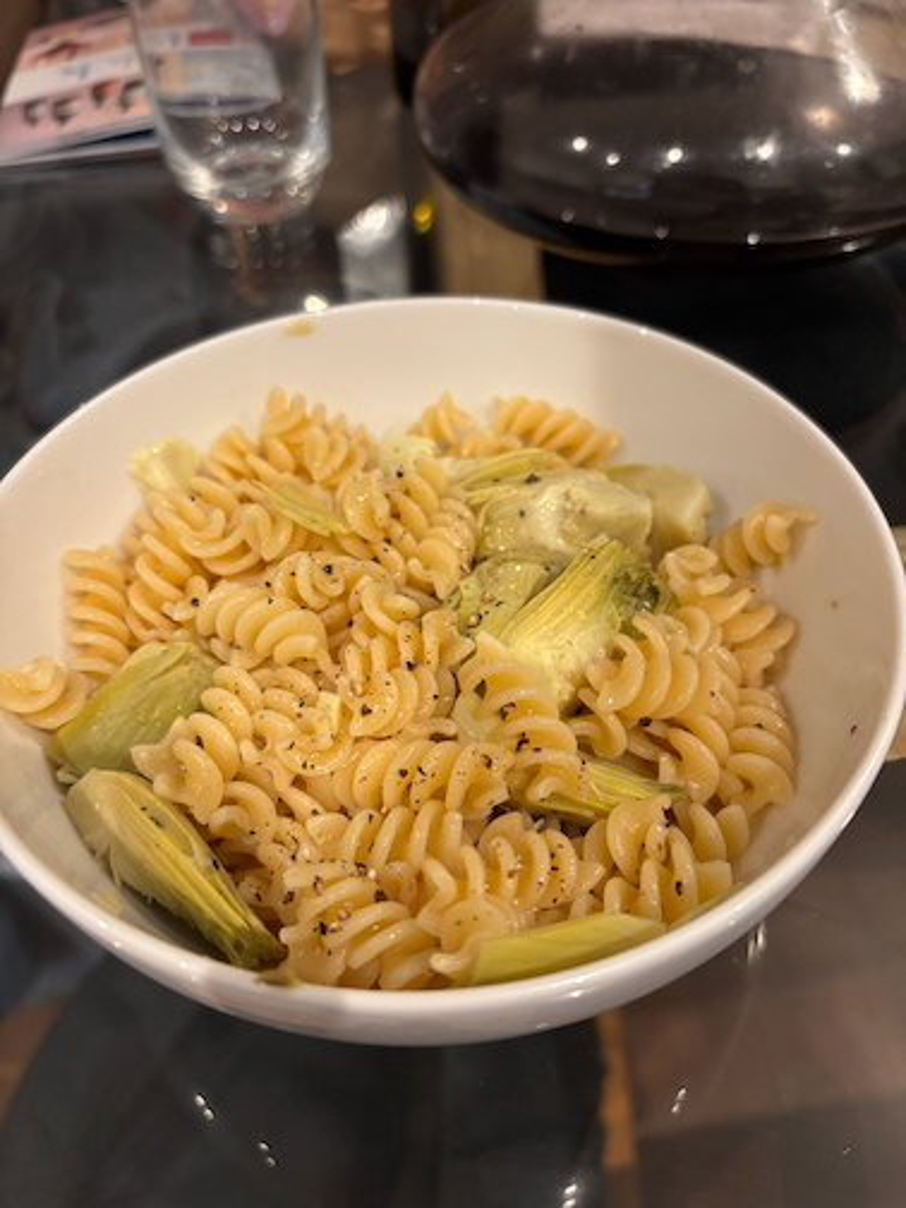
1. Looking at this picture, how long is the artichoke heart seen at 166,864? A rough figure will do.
2 inches.
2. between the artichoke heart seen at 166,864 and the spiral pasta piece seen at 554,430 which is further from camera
The spiral pasta piece.
